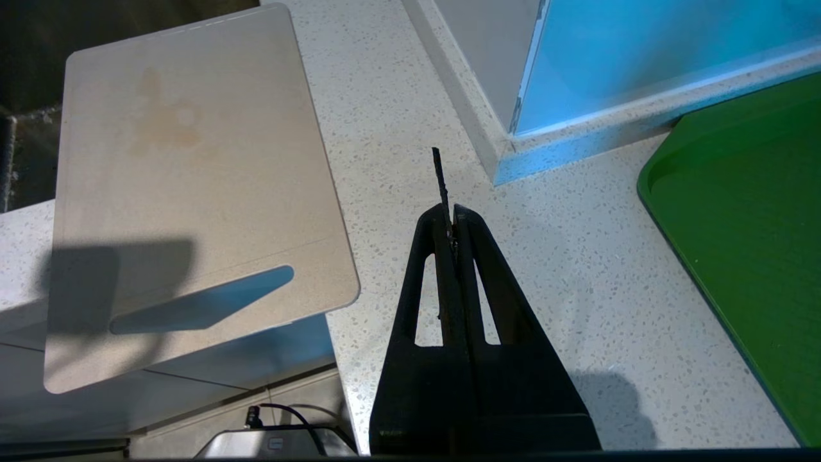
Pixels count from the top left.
Operator: Planning a pinch grasp on the board: how wide is it (mm)?
Robot: 250
Operator: What's the range from the camera to the board (mm)?
Robot: 383
